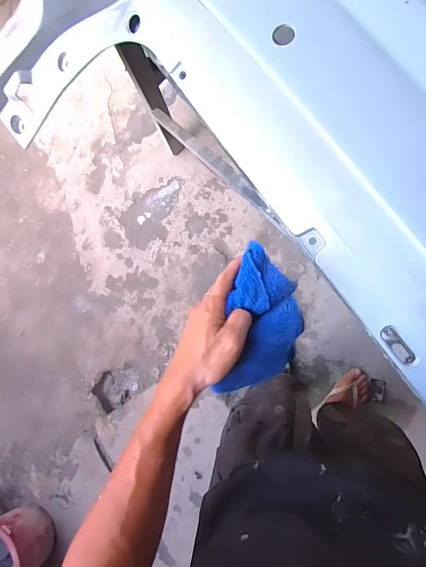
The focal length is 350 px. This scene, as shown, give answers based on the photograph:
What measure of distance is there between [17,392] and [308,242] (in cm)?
150.1

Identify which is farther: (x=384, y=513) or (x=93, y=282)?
(x=93, y=282)

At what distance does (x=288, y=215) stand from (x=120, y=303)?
1075mm

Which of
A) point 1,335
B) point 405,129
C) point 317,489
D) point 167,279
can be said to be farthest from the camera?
point 1,335

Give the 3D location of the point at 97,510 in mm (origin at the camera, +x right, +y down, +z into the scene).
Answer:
(-106, 207, 325)

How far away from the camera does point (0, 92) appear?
64.7cm

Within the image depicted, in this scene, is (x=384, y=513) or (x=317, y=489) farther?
(x=317, y=489)

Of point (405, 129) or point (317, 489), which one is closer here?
point (405, 129)

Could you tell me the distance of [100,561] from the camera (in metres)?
0.30

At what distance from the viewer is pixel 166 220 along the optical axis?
1359 mm

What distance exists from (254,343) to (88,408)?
4.102ft

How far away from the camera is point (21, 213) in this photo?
1.46m

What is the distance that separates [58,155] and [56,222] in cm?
27.1

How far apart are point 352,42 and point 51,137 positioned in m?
1.44

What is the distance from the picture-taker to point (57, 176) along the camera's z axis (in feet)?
4.69

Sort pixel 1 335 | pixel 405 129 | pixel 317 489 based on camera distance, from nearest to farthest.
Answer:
pixel 405 129, pixel 317 489, pixel 1 335

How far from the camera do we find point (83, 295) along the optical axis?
55.69 inches

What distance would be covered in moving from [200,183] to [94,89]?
23.73 inches

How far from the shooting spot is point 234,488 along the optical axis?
15.59 inches

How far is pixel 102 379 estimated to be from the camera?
1.43 metres

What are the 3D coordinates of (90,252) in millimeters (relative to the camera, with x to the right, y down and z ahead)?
(-491, -126, 1410)

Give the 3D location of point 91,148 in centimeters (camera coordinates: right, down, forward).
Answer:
(-48.9, -54.5, 140.3)

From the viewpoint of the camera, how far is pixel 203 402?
4.155ft
